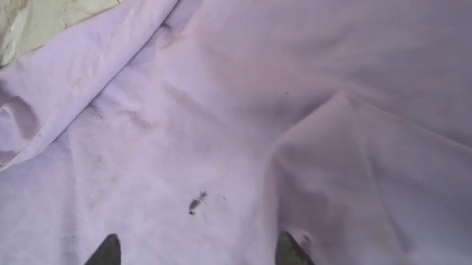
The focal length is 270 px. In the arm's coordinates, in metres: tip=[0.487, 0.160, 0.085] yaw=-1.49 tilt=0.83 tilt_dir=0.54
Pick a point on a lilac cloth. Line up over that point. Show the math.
Lilac cloth: pixel (340, 75)
Going straight down, the gripper lands at: (246, 217)
Offset right in the picture ≈ 0.057 m
Offset up in the picture ≈ 0.071 m
Picture right, in the arm's axes = (cos(yaw), sin(yaw)) = (cos(-1.49), sin(-1.49)) = (0.081, -0.997)
Picture up, in the arm's axes = (-sin(yaw), cos(yaw)) = (0.997, 0.081)
Move = offset right · picture right + offset up · picture up = 0.057 · (0.081, -0.997) + 0.071 · (0.997, 0.081) = (0.075, -0.051) m
Target = tip + move = (0.487, 0.160) + (0.075, -0.051) = (0.562, 0.109) m
Length of the move = √(0.075² + (-0.051)²) = 0.091 m
Lined up before moving (within 0.02 m)? 0.091 ≥ 0.02, so no
